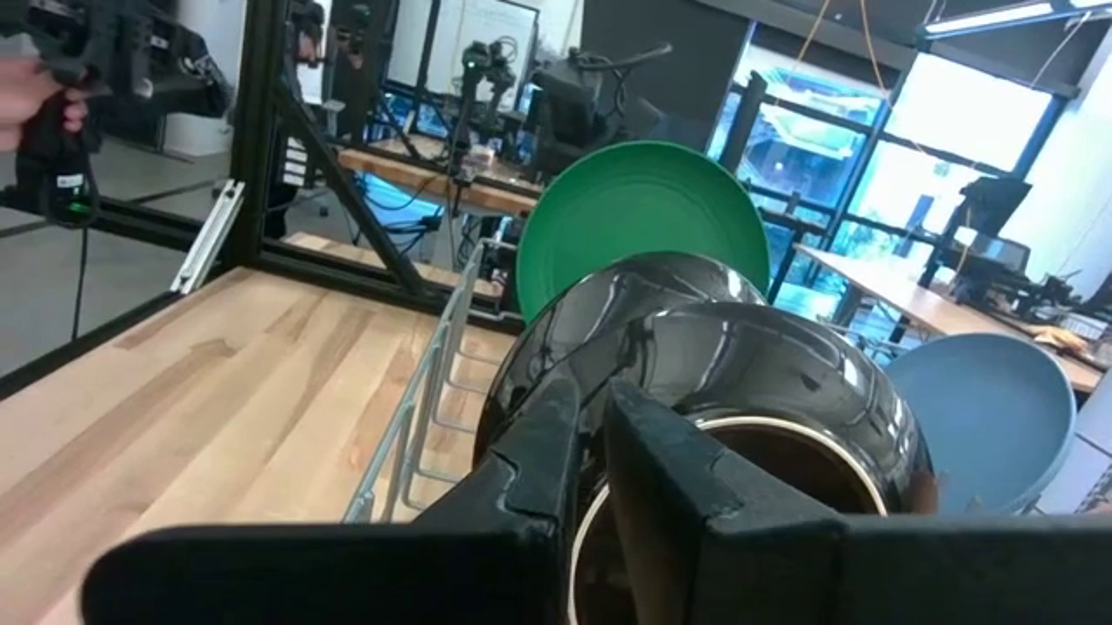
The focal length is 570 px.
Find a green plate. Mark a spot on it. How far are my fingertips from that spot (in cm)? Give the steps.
Where the fingertips would meet: pixel (607, 404), depth ≈ 10.9 cm
Green plate: pixel (647, 198), depth ≈ 55.7 cm
Forward = object depth - fingertip depth = 55.7 - 10.9 = 44.8 cm
Right of the fingertips ≈ 8.2 cm
Down from the fingertips ≈ -12.7 cm
Total distance = √(forward² + right² + down²) = √(44.8² + 8.2² + (-12.7)²) = 47.3 cm
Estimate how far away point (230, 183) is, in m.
0.67
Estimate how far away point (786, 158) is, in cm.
454.7
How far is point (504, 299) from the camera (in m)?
0.77
